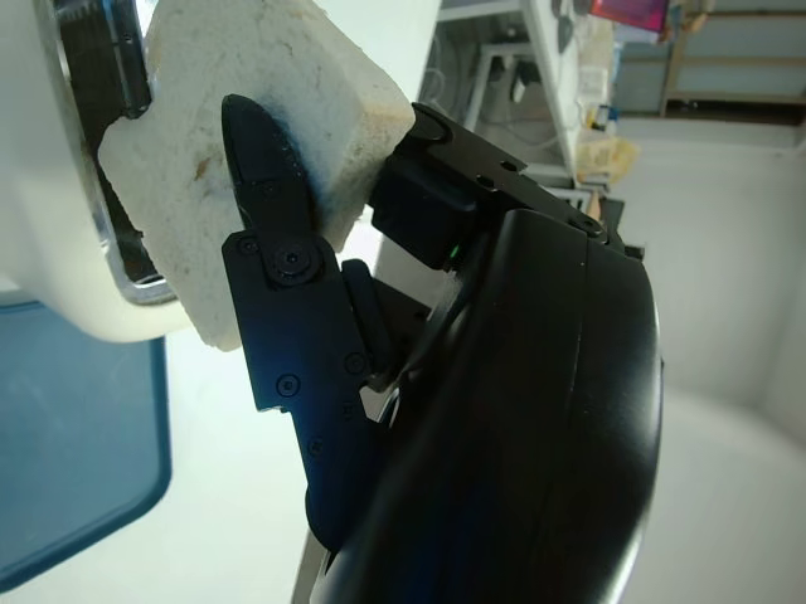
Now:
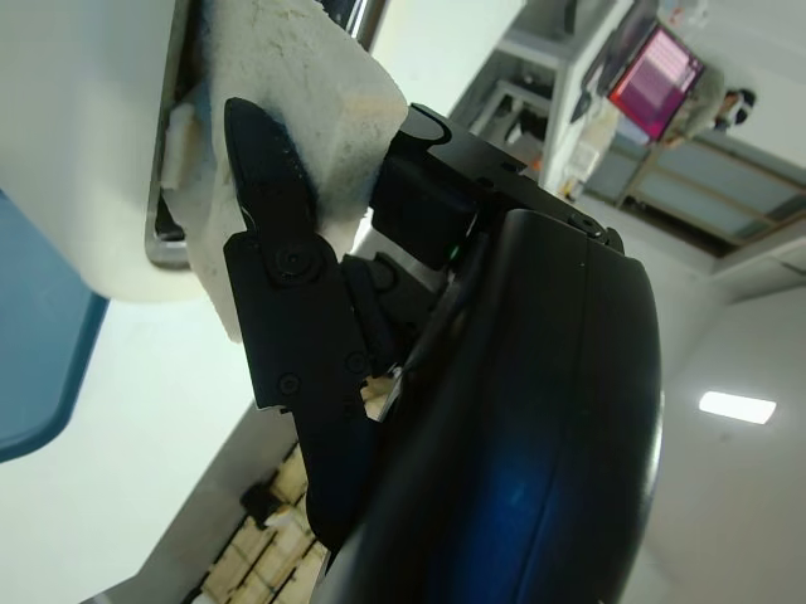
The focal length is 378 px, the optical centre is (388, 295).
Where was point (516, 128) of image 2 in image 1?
[518, 84]
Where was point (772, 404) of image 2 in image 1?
out of view
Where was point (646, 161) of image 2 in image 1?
[672, 57]
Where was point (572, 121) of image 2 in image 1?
[561, 51]
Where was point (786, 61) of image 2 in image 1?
out of view
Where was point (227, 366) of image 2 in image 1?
hidden
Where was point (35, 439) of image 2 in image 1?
[149, 502]
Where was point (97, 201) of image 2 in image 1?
[60, 268]
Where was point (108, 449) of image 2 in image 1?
[217, 498]
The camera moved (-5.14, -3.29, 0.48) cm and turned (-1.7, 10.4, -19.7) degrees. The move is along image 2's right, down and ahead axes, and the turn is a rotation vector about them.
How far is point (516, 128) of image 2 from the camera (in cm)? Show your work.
Same point in image 1: (518, 84)
Lens distortion: small
With the camera's turn undone = (518, 84) rotated by (1.7, -10.4, 19.7) degrees = (509, 125)
Shift in x = 509 - 516 = -7 px, too small to triangulate
Depth ≈ 273.6 cm
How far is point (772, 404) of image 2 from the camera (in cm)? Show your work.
Same point in image 1: out of view, so can't triangulate
Depth ≈ 301.8 cm
